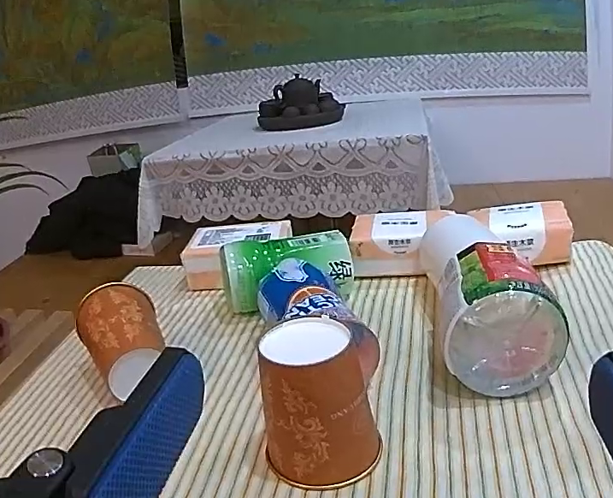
Prompt: Determine whether the spot at (239, 200) or the spot at (313, 38) is closer to the camera.
Response: The spot at (239, 200) is in front.

Prompt: Is the spot at (297, 3) set back farther from the camera than the spot at (52, 430)? Answer yes or no.
Response: yes

Prompt: Is the distance from the camera to the spot at (495, 365) smaller than the distance from the camera to the spot at (166, 222)? Answer yes or no.
Response: yes

Prompt: Determine the distance from the spot at (166, 222) to the spot at (495, 365).
Response: Somewhere around 1.17 m.

Prompt: How far does the camera sit from the spot at (322, 50)?
Response: Depth: 1.78 m.

